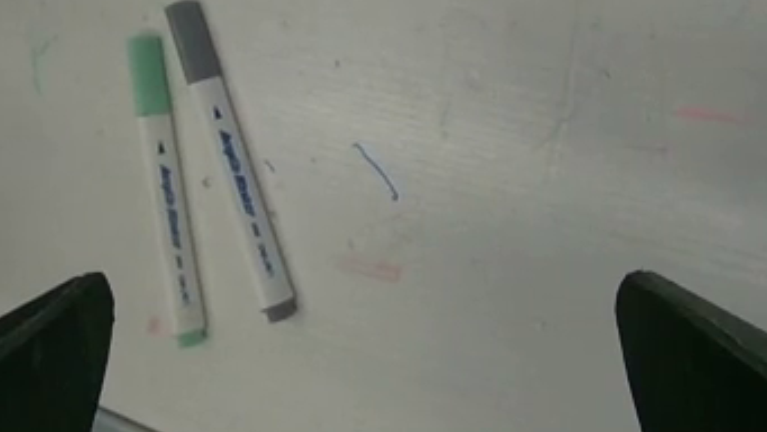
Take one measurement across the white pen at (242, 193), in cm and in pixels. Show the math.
True span ~ 12.2 cm
Edge pixels: (180, 1), (283, 318)
Span in pixels = sqrt((283 - 180)**2 + (318 - 1)**2) = 333 px
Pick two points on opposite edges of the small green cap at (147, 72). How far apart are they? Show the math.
True span ~ 3.1 cm
Edge pixels: (142, 34), (154, 114)
Span in pixels = sqrt((154 - 142)**2 + (114 - 34)**2) = 81 px
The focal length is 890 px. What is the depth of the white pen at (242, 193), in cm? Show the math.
Distance = focal length * true span / span in pixels = 890 * 12.2 / 333 = 32.6 cm
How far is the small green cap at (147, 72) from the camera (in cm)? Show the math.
Distance = focal length * true span / span in pixels = 890 * 3.1 / 81 = 34.1 cm
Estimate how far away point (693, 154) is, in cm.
25.0
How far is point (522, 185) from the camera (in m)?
0.277
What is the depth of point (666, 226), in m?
0.257
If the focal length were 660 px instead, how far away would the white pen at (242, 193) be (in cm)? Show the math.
Distance = focal length * true span / span in pixels = 660 * 12.2 / 333 = 24.2 cm
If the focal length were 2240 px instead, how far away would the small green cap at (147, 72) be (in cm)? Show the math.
Distance = focal length * true span / span in pixels = 2240 * 3.1 / 81 = 85.7 cm
